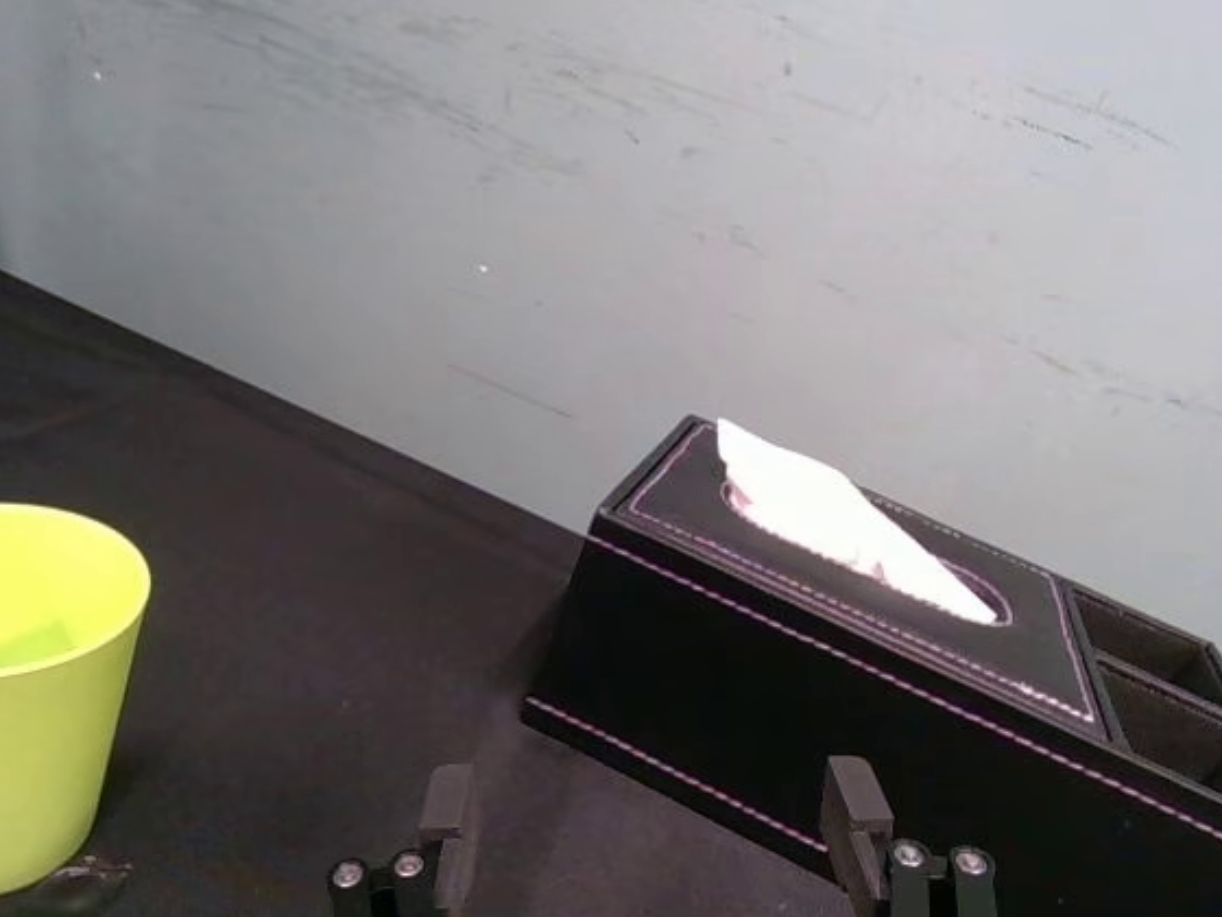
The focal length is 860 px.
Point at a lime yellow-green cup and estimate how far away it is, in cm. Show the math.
Position in the image: (16, 601)
Edge pixels: (19, 505), (19, 887)
Size in pixels = 887 - 505 = 382 px
Real size ~ 9.5 cm
Distance from the camera = focal length * real size / size in pixels = 860 * 9.5 / 382 = 21.4 cm
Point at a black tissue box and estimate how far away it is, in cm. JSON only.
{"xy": [1074, 734], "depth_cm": 25.2}
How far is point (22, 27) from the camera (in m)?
0.754
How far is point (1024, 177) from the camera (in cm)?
55.2
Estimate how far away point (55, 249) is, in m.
0.833
